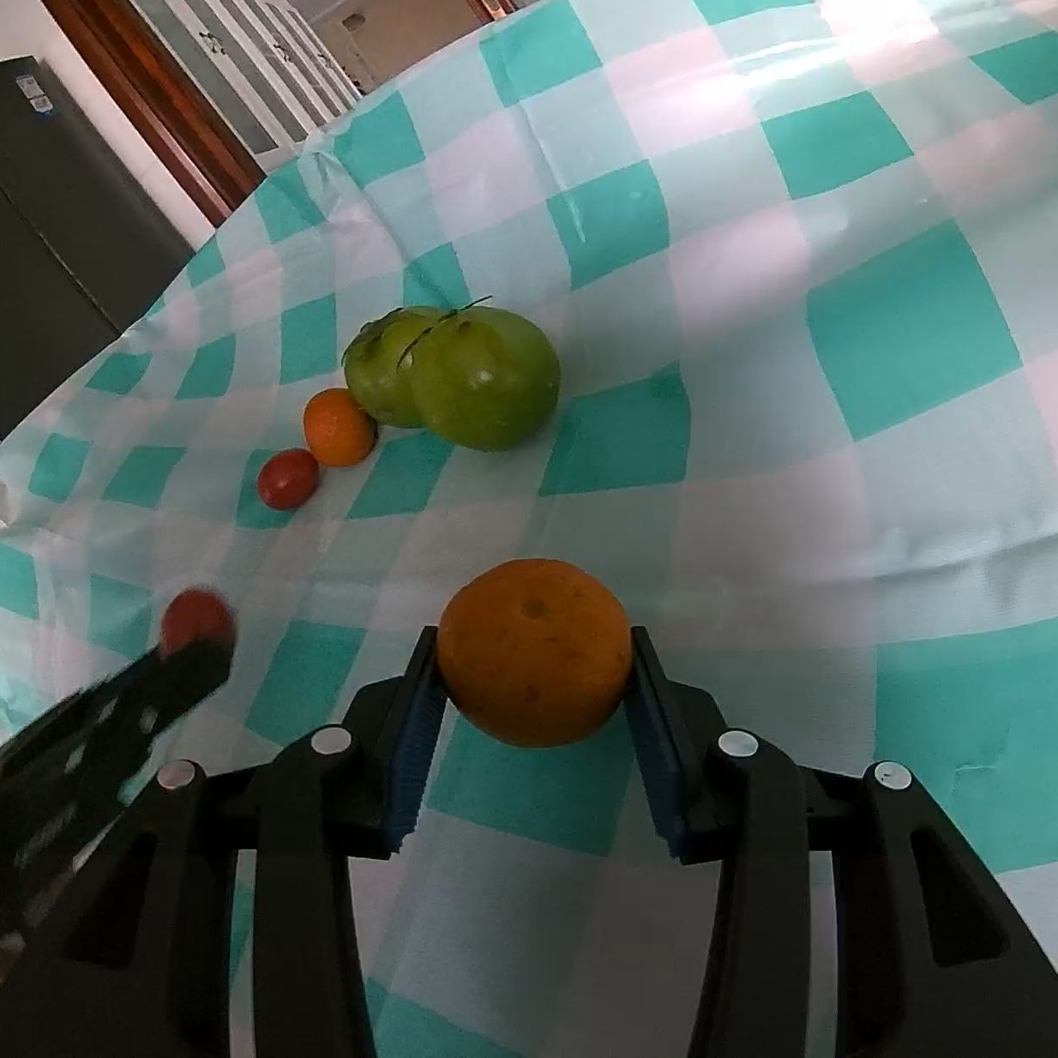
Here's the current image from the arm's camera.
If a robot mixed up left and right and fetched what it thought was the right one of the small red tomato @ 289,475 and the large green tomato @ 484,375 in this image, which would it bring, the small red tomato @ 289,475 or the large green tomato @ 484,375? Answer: the small red tomato
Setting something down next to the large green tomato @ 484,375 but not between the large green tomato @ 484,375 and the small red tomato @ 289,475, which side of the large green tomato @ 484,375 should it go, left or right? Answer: right
